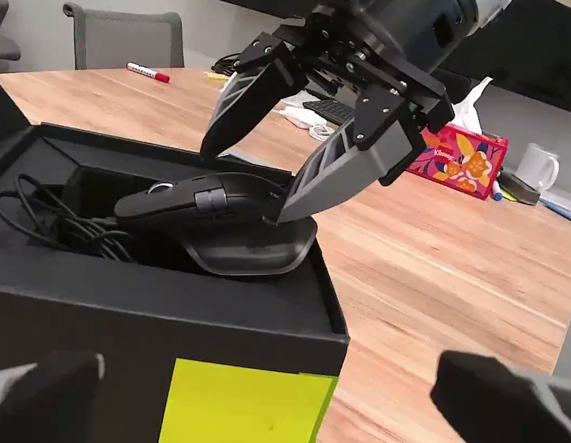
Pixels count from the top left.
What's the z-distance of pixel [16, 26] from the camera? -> It's roughly 236.3 cm from the lens.
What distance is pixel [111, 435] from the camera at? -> 26.0 cm from the camera.
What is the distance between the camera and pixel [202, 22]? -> It's about 183.3 cm away.
